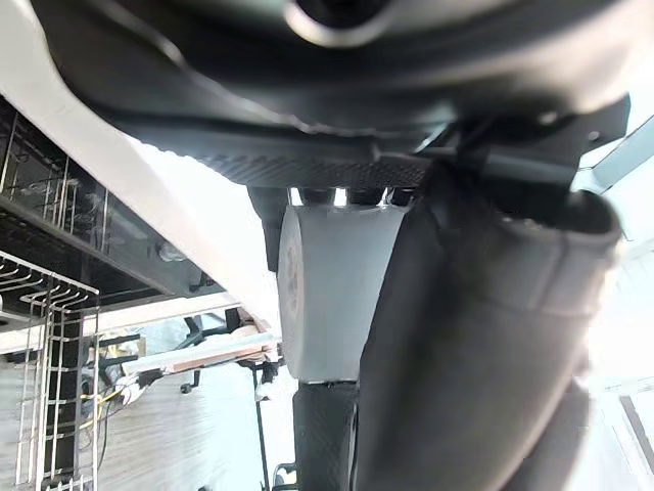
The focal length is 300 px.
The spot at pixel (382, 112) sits 5cm from the camera.
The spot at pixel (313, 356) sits 9cm from the camera.
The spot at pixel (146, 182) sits 29cm from the camera.
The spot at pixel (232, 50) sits 4cm from the camera.
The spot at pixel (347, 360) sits 9cm from the camera.
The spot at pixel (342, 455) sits 10cm from the camera.
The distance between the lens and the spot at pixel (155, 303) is 62cm.
